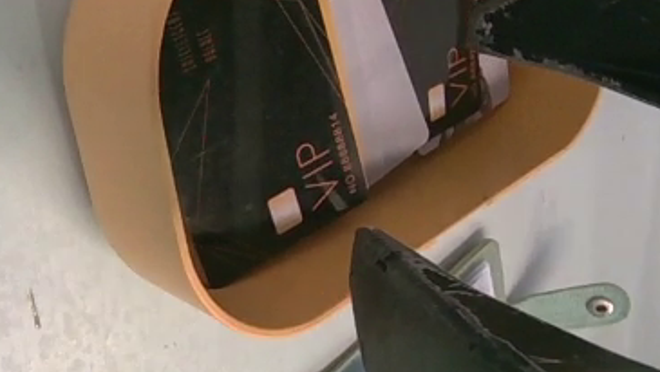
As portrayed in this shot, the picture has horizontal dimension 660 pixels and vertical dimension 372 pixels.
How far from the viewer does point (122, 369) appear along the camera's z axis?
205mm

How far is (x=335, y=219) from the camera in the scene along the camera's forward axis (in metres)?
0.22

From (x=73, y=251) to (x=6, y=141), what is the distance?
3.4cm

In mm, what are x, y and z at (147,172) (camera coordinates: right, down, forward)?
(-38, -3, 157)

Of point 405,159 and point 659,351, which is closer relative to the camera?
point 405,159

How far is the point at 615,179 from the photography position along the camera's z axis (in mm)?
417

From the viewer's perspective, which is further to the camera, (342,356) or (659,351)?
(659,351)

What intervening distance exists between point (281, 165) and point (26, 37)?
73mm

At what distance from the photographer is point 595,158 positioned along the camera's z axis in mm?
397

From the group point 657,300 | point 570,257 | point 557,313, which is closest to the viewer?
point 557,313

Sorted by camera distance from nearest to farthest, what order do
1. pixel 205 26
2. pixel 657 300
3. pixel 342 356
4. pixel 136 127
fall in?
pixel 136 127
pixel 205 26
pixel 342 356
pixel 657 300

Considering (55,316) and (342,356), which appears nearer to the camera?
(55,316)

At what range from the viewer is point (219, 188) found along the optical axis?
0.638 ft

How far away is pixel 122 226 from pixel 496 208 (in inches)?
7.77

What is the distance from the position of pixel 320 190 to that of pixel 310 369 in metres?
0.08

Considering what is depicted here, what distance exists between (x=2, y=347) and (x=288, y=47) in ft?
0.34

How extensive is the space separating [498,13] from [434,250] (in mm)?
126

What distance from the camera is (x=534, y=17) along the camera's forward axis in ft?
0.65

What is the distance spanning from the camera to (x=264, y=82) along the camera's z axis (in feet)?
0.64

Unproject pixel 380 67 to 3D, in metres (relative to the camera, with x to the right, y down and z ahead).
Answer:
(0.013, -0.034, 0.229)

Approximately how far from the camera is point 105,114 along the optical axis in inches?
6.33

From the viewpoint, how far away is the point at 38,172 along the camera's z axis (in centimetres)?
17.5

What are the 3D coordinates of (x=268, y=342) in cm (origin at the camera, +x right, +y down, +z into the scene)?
(-2.0, 4.9, 24.8)
